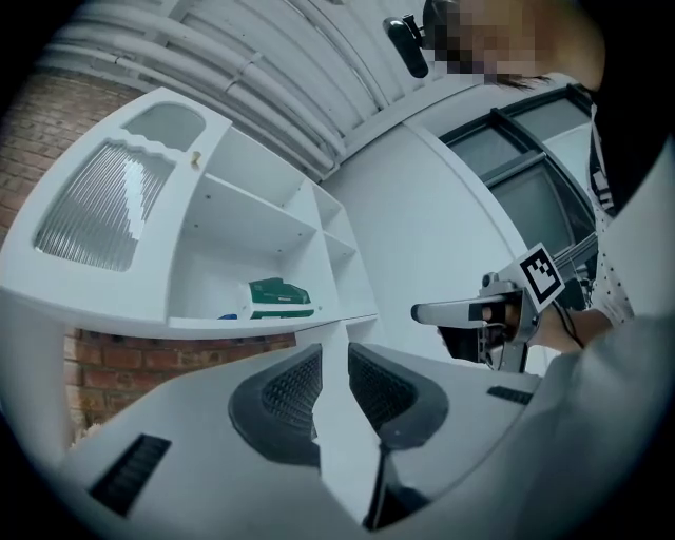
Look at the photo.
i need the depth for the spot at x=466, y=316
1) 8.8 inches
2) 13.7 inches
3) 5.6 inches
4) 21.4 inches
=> 3) 5.6 inches
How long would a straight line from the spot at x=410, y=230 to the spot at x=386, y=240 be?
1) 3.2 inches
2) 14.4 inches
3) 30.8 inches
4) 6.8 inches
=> 4) 6.8 inches
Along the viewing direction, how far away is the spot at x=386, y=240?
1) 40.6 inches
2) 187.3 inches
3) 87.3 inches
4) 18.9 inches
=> 1) 40.6 inches
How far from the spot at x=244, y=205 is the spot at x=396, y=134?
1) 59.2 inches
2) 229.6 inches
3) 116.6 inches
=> 1) 59.2 inches
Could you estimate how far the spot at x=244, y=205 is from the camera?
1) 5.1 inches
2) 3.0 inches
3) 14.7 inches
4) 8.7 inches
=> 3) 14.7 inches
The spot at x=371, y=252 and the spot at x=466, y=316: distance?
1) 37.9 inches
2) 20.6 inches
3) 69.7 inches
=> 1) 37.9 inches
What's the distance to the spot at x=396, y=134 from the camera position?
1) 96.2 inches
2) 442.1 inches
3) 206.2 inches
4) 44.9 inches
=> 4) 44.9 inches
